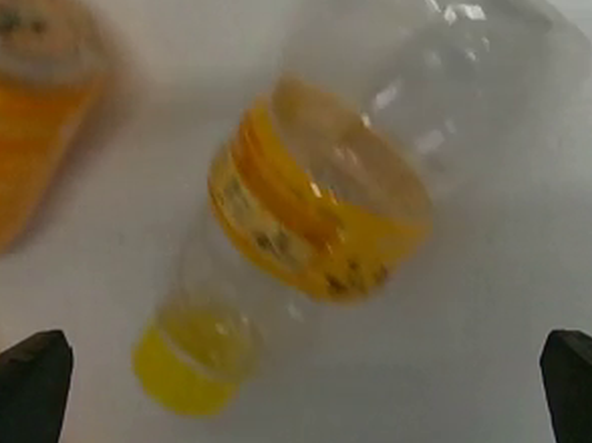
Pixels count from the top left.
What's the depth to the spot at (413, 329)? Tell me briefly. The depth at the spot at (413, 329) is 23.5 centimetres.
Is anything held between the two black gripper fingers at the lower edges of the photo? No, nothing is held
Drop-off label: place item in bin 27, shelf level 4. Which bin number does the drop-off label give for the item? The item should go in bin 27.
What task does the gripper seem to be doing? Reaching to pick up a bottle
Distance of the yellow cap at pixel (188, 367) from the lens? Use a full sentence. Seen from the camera, the yellow cap at pixel (188, 367) lies at a depth of 22.1 centimetres.
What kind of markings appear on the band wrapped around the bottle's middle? Dark, blurry print-like marks
